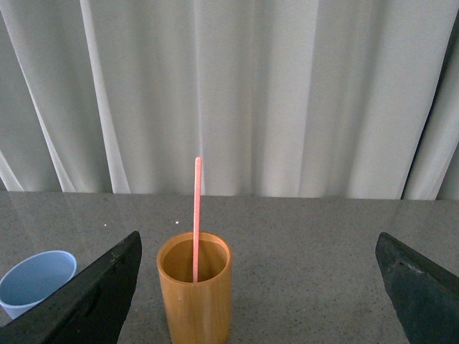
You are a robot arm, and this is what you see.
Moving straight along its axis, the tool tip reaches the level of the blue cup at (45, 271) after 0.170 m.
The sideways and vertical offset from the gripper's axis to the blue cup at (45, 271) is 0.240 m left and 0.213 m down.
